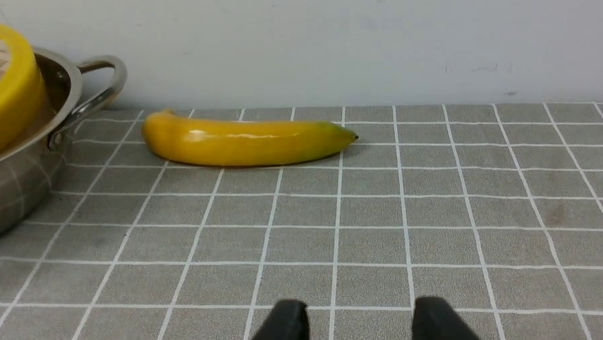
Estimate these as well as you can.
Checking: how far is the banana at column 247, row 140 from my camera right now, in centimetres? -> 48.3
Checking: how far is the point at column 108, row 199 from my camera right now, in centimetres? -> 46.7
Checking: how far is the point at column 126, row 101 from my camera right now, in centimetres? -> 61.2
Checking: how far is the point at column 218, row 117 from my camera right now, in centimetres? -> 58.2
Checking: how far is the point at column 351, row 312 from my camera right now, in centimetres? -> 35.4
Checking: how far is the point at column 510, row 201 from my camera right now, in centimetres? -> 44.1
